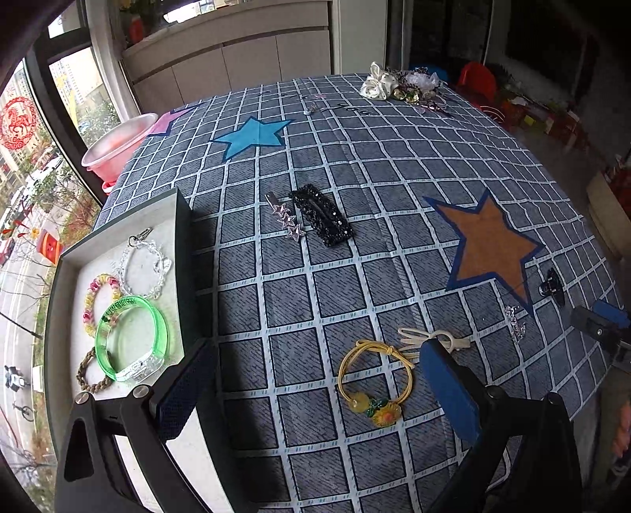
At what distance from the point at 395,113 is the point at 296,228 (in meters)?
0.294

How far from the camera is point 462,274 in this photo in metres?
0.181

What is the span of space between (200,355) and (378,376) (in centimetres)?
11.2

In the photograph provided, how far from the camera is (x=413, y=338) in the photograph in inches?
6.17

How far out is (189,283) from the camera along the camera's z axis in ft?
0.580

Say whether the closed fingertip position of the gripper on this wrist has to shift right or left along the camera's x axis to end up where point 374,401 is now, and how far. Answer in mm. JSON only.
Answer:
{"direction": "right", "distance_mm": 33}

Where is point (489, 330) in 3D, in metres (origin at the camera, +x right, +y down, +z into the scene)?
(0.136, 0.049, 0.155)

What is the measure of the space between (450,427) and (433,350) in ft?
0.288

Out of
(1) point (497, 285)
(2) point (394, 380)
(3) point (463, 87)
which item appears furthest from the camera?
(3) point (463, 87)

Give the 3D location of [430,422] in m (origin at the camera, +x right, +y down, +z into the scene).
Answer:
(0.075, 0.102, 0.128)

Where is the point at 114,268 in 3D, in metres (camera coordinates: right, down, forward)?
(-0.223, -0.002, 0.197)

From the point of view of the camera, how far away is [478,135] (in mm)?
306

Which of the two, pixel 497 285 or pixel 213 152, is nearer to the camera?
pixel 497 285

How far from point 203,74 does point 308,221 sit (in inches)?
53.04

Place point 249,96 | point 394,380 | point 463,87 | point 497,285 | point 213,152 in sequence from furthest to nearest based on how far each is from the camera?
point 463,87 > point 249,96 > point 213,152 > point 497,285 > point 394,380

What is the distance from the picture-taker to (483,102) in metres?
1.002

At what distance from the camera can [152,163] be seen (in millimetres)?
305

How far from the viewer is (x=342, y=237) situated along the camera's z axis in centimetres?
19.8

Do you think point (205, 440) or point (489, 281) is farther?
point (489, 281)

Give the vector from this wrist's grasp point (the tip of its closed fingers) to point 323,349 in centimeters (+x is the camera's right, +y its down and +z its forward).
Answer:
(0.3, 1.9, 2.9)

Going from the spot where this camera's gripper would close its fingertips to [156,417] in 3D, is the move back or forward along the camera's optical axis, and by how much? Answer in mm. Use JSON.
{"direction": "back", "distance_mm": 76}

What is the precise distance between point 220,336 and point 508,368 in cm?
22.7

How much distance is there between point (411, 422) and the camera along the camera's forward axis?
0.425 ft

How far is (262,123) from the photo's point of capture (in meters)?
0.326

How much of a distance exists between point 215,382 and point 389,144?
1.049 feet

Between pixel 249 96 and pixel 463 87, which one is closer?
pixel 249 96

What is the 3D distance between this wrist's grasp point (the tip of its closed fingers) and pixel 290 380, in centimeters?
4.7
